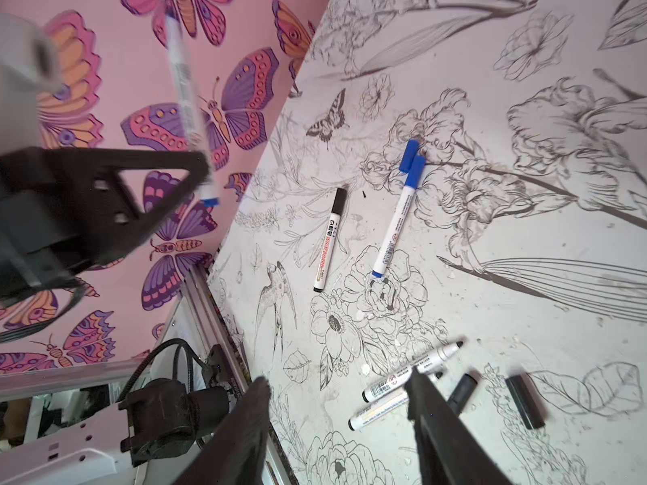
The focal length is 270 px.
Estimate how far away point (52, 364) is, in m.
0.58
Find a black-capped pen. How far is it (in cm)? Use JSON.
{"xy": [329, 239], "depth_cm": 37.2}
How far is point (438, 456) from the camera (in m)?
0.07
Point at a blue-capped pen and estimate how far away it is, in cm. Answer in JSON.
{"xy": [397, 222], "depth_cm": 31.0}
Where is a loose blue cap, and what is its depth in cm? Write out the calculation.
Location: (409, 153)
Endpoints: (404, 172), (414, 140)
Span in the image = √((414 - 404)² + (172 - 140)²) = 34 px
Real span ≈ 3.6 cm
Distance from the camera = focal length · real span / span in the image = 270 · 3.6 / 34 = 28.6 cm
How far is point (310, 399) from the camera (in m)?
0.36
